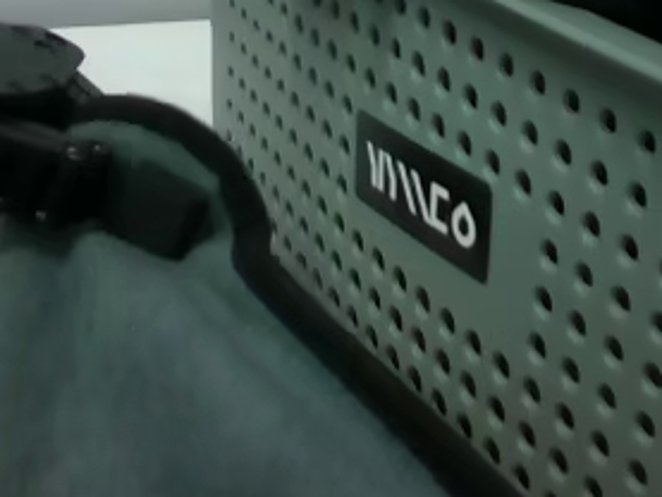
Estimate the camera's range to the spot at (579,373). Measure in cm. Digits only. 28.7
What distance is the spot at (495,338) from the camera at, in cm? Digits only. 31.0
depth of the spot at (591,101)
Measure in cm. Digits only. 26.6
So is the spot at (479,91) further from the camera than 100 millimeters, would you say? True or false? True
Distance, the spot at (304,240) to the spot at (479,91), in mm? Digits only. 106
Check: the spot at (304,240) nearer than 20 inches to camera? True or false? True
